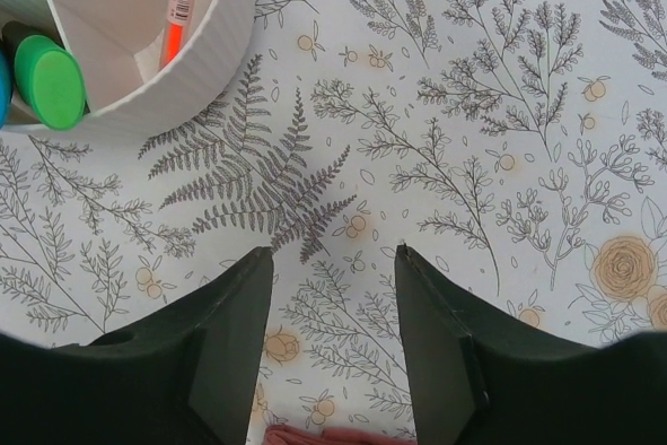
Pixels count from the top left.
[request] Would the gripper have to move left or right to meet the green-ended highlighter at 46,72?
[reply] left
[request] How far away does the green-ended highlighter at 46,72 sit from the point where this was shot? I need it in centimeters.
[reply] 13.4 centimeters
